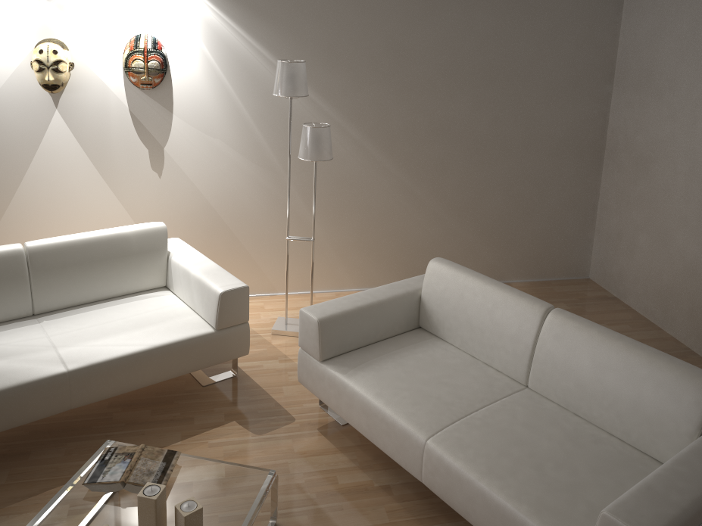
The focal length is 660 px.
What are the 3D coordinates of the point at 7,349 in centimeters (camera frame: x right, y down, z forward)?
(-154, 38, 310)

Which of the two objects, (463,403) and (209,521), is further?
(463,403)

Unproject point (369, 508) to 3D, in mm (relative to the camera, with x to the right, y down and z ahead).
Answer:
(78, 976, 2844)

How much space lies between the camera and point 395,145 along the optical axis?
4523 mm

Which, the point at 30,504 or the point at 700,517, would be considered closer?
the point at 700,517

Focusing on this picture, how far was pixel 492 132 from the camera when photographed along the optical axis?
4641 mm

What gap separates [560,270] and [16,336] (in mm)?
3754

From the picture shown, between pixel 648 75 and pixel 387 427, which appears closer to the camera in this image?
pixel 387 427

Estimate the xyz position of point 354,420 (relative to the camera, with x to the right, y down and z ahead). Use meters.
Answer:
(0.02, 0.67, 2.98)

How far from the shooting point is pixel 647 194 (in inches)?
176

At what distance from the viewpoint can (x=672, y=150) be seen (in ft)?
13.7

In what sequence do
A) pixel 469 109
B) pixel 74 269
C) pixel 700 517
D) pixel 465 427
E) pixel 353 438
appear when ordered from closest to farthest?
pixel 700 517
pixel 465 427
pixel 353 438
pixel 74 269
pixel 469 109

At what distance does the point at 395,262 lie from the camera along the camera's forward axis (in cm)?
484

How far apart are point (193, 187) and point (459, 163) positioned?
1847 millimetres

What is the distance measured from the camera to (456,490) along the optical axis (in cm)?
253

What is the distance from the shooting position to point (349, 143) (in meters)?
4.45

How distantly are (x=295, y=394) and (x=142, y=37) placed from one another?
2.28 metres

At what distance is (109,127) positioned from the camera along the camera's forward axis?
4.08 meters

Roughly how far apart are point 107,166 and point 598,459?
10.6ft

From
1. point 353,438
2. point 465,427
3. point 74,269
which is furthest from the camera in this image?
point 74,269

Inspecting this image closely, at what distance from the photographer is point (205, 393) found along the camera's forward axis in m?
3.56

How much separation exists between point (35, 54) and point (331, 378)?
255 cm

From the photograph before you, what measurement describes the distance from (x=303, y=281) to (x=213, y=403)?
1.42 metres
